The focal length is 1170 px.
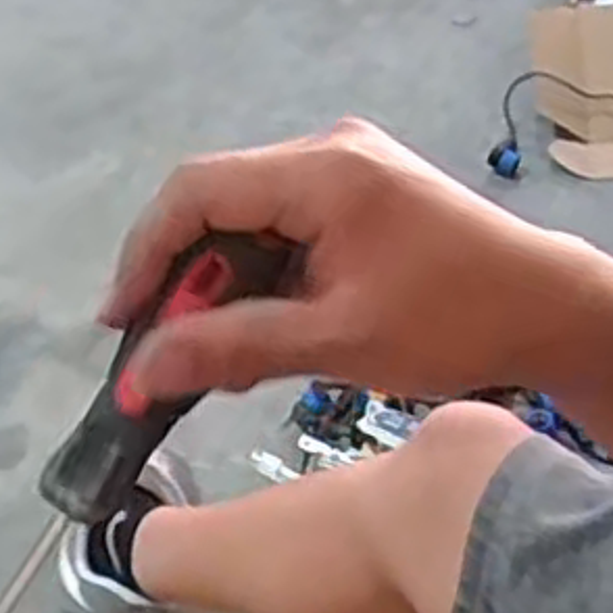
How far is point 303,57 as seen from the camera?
1850 millimetres

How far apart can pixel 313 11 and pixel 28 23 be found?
1.578ft

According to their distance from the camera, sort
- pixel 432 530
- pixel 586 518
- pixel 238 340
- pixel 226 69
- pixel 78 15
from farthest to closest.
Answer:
pixel 78 15 > pixel 226 69 > pixel 432 530 > pixel 586 518 > pixel 238 340

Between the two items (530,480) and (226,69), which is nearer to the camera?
(530,480)

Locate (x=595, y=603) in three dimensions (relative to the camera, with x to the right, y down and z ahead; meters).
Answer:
(0.149, 0.153, 0.593)

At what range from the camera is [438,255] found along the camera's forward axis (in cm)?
33.2

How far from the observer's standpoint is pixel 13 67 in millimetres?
1995

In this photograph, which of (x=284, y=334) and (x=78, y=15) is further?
(x=78, y=15)

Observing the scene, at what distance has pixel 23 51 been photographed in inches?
79.16

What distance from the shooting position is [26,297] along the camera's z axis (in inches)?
58.54

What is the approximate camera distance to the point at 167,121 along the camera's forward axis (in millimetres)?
1708

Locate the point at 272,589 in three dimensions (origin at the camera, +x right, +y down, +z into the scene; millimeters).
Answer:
(-24, 204, 861)

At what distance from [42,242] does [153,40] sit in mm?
596

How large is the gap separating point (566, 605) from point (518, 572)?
3.7 cm

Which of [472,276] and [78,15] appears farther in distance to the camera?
[78,15]

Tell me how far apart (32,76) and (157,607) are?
122.5cm

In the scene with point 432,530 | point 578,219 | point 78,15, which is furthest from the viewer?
point 78,15

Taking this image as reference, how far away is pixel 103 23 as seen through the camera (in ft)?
6.52

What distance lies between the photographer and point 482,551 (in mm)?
661

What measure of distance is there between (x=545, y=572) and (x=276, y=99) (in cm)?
115.1

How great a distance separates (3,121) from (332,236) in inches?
62.16

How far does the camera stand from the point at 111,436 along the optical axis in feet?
1.18

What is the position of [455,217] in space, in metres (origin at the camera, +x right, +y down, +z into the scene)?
(0.043, -0.025, 0.332)
